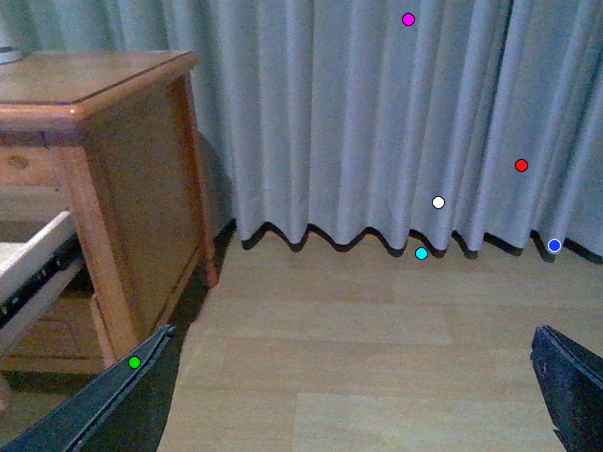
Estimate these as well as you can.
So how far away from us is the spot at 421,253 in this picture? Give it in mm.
1148

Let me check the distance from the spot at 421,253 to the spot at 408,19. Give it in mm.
571

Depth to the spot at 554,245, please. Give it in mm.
1063

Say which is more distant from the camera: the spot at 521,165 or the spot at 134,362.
spot at 521,165

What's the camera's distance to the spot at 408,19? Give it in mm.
864

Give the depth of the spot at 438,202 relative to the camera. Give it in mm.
1052

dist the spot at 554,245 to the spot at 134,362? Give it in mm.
1186

